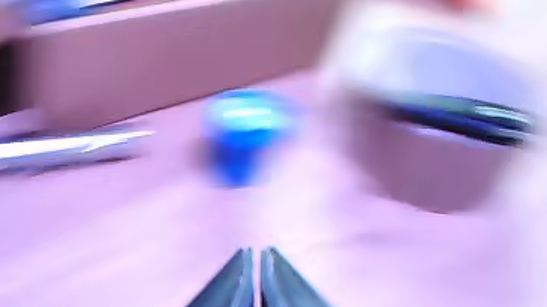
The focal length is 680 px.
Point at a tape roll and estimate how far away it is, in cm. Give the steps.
Location: (433, 122)
Edges: (381, 101), (533, 131)
Size in pixels = √((533 - 381)² + (131 - 101)²) = 155 px
True size ≈ 7.6 cm
Depth = focal length · true size / size in pixels = 680 · 7.6 / 155 = 33.3 cm
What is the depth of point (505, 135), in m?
0.33
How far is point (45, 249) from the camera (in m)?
0.29
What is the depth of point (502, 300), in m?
0.32
